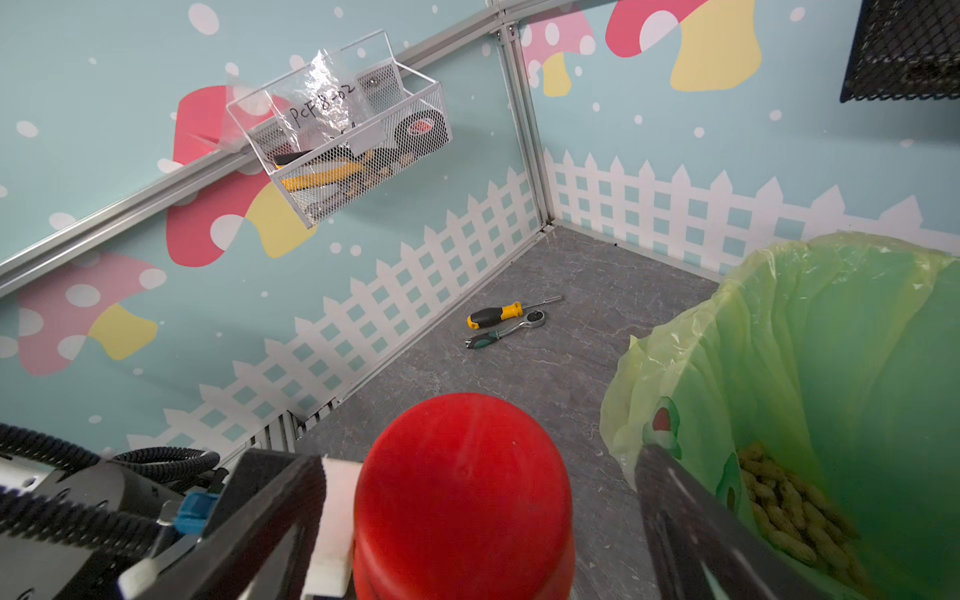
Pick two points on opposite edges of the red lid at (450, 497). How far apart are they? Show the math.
Physical size ≈ 6.2 cm
Edges: (355, 497), (571, 497)
Size in pixels = 571 − 355 = 216 px
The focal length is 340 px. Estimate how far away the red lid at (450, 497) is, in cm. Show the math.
Distance = focal length × physical size / size in pixels = 340 × 6.2 / 216 = 9.8 cm
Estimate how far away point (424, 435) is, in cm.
11.1
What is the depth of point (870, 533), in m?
0.263
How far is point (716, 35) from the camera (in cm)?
42.1
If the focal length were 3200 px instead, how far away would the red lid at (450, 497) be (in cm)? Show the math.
Distance = focal length × physical size / size in pixels = 3200 × 6.2 / 216 = 91.9 cm
